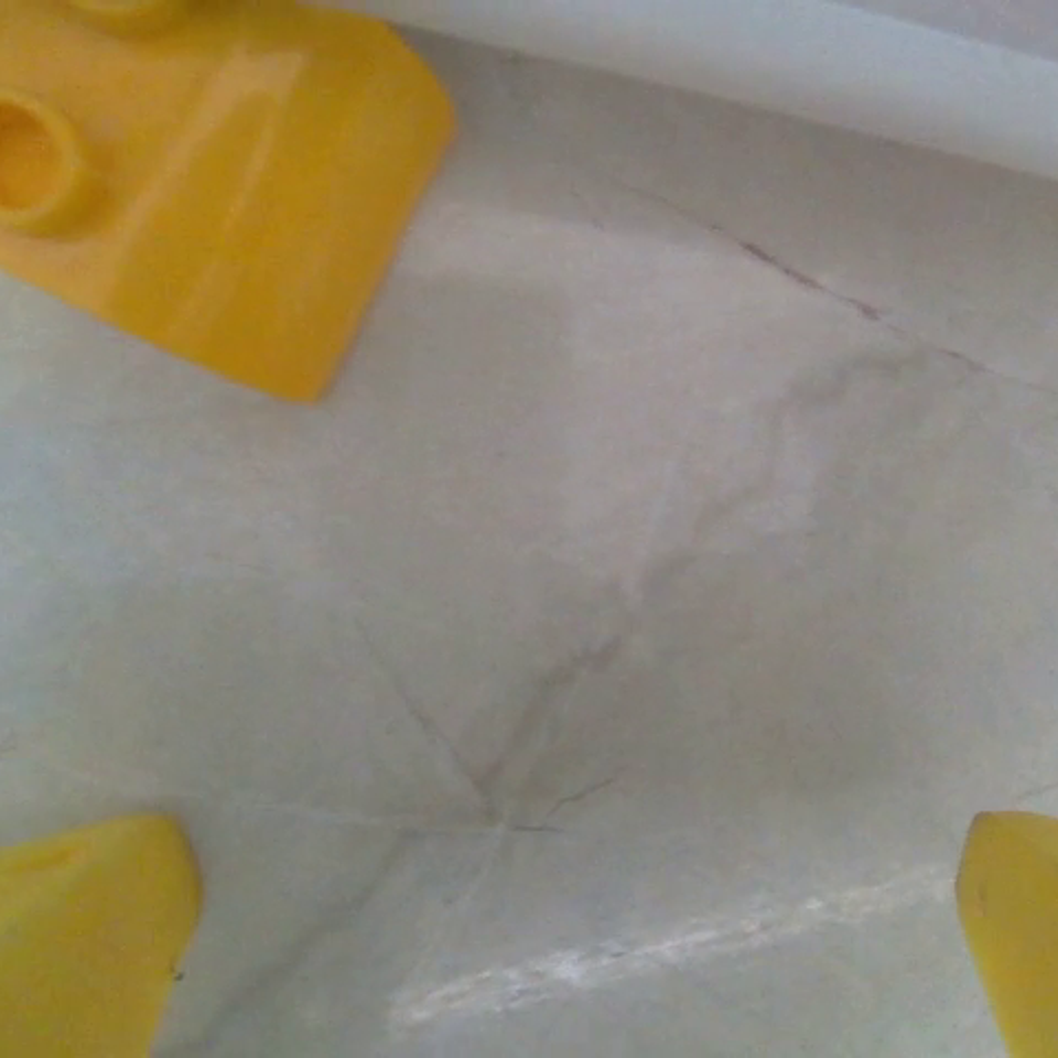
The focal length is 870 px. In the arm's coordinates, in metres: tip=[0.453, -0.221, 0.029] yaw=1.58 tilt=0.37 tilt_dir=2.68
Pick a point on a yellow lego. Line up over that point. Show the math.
Yellow lego: at (162, 177)
Where the gripper would land: (561, 830)
Error right in the picture ~ -0.034 m
Error up in the picture ~ 0.065 m
Picture right, in the arm's axes = (cos(yaw), sin(yaw)) = (cos(1.58), sin(1.58)) = (-0.009, 1.000)
Picture up, in the arm's axes = (-sin(yaw), cos(yaw)) = (-1.000, -0.009)
Move = error right * picture right + error up * picture up = -0.034 * (-0.009, 1.000) + 0.065 * (-1.000, -0.009) = (-0.065, -0.035) m
Goal = tip + move = (0.453, -0.221) + (-0.065, -0.035) = (0.388, -0.256) m
Distance to move = sqrt((-0.065)**2 + (-0.035)**2) = 0.074 m
Already lined up (within 0.02 m)? 0.074 >= 0.02, so no
